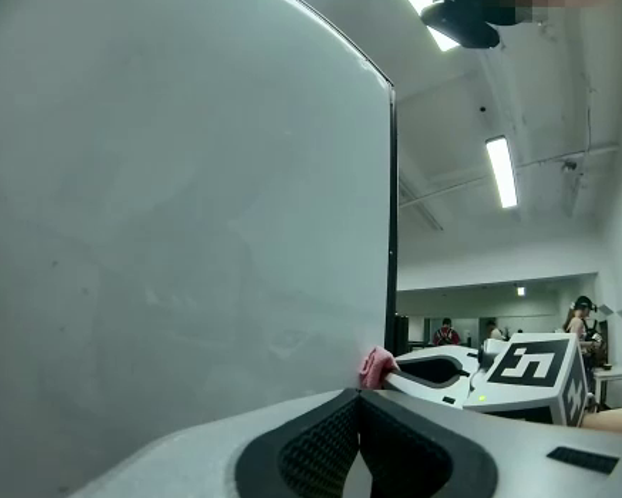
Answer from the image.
[request] Which of the spot at (164,192) or the spot at (550,262) is the shorter distance from the camera?
[reply] the spot at (164,192)
[request] Let me know the depth of the spot at (162,273). (in cm)
[reply] 14.5 centimetres
[request] is the camera less than 29 centimetres away from the spot at (170,397)
[reply] yes
[request] Okay, the spot at (412,390) versus the spot at (409,150): which one's closer to the camera?
[reply] the spot at (412,390)
[request] Checking: how far is the spot at (312,339) from my camera right now (cm)?
[reply] 19.5 centimetres
[request] How far is the spot at (164,192) away from the spot at (162,273) (cm)?
[reply] 6.1 centimetres
